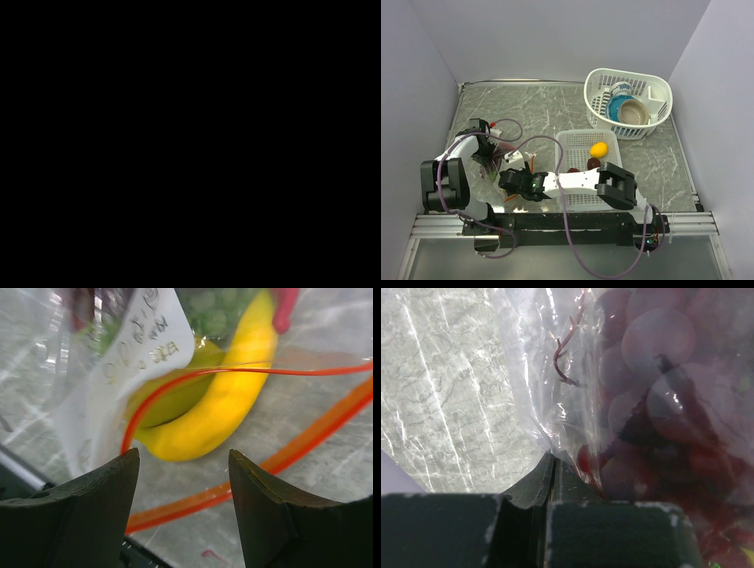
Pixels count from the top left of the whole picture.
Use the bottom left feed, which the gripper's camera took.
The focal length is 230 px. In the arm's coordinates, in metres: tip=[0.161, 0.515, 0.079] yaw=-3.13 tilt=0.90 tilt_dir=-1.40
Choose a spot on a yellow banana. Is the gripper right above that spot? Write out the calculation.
Yellow banana: at (227, 410)
Spot straight below the gripper: (188, 452)
Gap right in the picture: about 0.028 m
Gap up in the picture: about 0.030 m
Picture right, in the arm's axes = (cos(yaw), sin(yaw)) = (cos(-3.13), sin(-3.13)) = (-1.000, -0.012)
Picture up, in the arm's axes = (-sin(yaw), cos(yaw)) = (0.012, -1.000)
Move = gap right * picture right + gap up * picture up = 0.028 * (-1.000, -0.012) + 0.030 * (0.012, -1.000) = (-0.028, -0.030) m
Target = tip + move = (0.161, 0.515) + (-0.028, -0.030) = (0.133, 0.485) m
Length of the move = sqrt((-0.028)^2 + (-0.030)^2) = 0.041 m
Lined up (within 0.02 m)? 0.041 >= 0.02, so no
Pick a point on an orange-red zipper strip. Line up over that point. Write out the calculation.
Orange-red zipper strip: at (303, 443)
Spot straight below the gripper: (188, 452)
Gap right in the picture: about 0.088 m
Gap up in the picture: about 0.005 m
Picture right, in the arm's axes = (cos(yaw), sin(yaw)) = (cos(-3.13), sin(-3.13)) = (-1.000, -0.012)
Picture up, in the arm's axes = (-sin(yaw), cos(yaw)) = (0.012, -1.000)
Move = gap right * picture right + gap up * picture up = 0.088 * (-1.000, -0.012) + 0.005 * (0.012, -1.000) = (-0.088, -0.006) m
Target = tip + move = (0.161, 0.515) + (-0.088, -0.006) = (0.073, 0.509) m
Length of the move = sqrt((-0.088)^2 + (-0.006)^2) = 0.088 m
Already lined up (within 0.02 m)? 0.088 >= 0.02, so no
